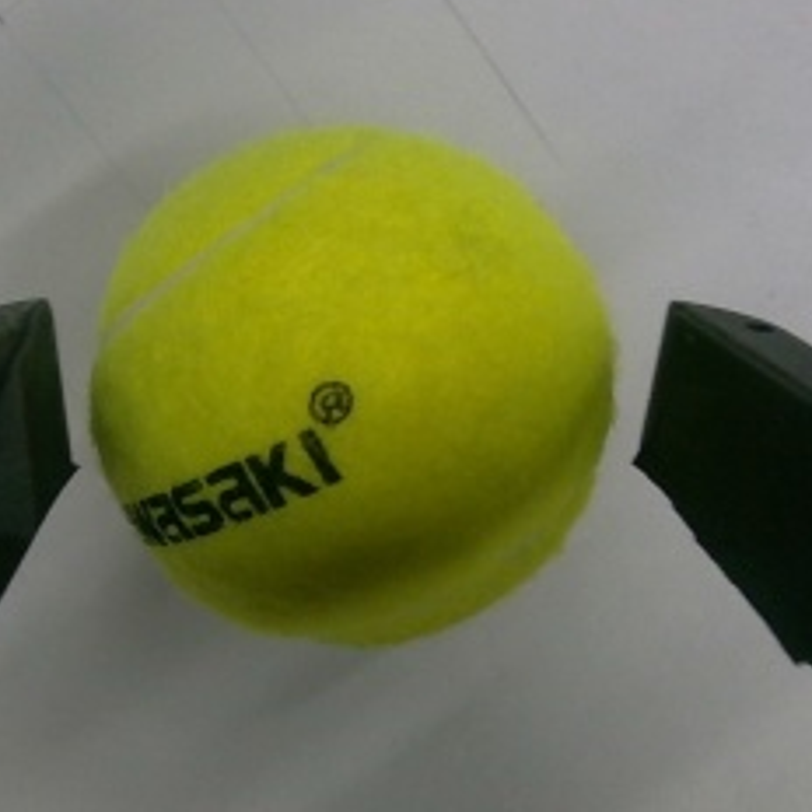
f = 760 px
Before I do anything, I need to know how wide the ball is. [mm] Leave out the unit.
59
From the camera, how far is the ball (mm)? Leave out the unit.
84
